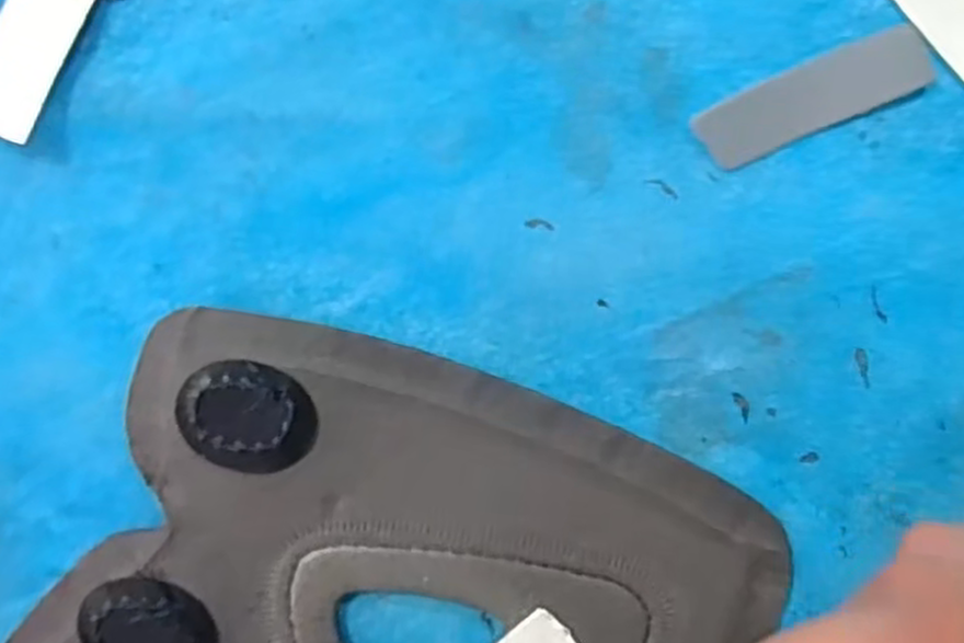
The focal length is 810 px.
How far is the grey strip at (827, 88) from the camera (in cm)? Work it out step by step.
Edges: (700, 145), (927, 49)
Actual size ~ 4.7 cm
Size in pixels = sqrt((927 - 700)**2 + (145 - 49)**2) = 246 px
Depth = focal length * actual size / size in pixels = 810 * 4.7 / 246 = 15.5 cm
